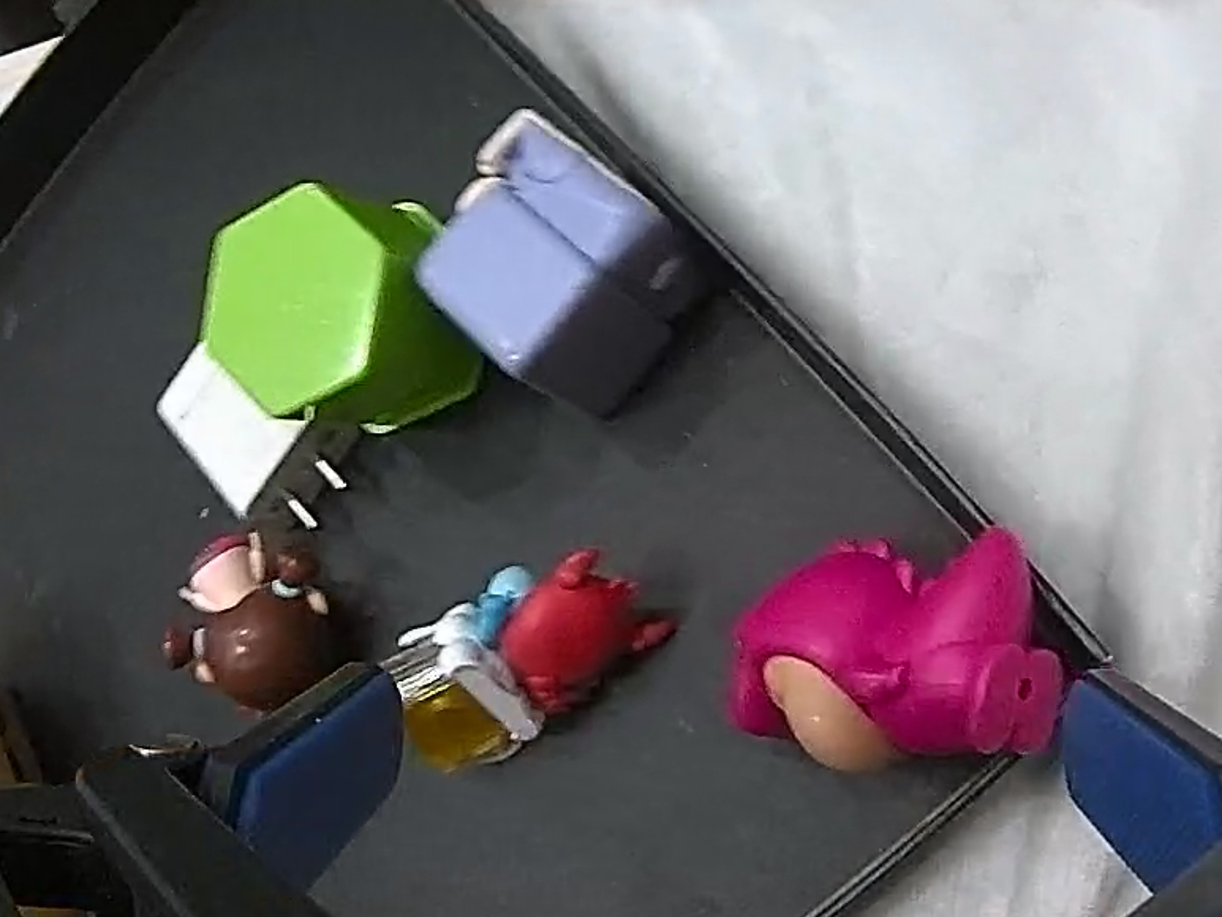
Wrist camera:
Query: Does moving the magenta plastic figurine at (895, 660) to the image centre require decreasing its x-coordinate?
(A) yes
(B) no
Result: (A) yes
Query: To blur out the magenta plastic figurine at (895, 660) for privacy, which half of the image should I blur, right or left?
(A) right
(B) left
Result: (A) right
